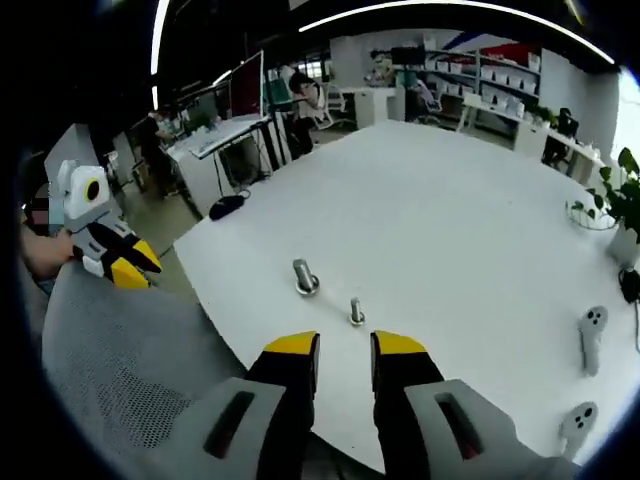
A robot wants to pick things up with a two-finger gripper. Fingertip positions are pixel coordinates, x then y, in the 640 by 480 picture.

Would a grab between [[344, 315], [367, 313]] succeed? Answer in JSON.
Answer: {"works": true}

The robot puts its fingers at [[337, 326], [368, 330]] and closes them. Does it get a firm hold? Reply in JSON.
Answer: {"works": false, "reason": "misses"}

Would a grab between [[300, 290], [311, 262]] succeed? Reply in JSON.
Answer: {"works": true}

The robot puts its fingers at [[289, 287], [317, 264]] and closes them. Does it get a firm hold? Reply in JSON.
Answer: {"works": true}

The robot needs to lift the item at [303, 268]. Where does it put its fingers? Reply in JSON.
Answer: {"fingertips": [[283, 276], [327, 274]]}

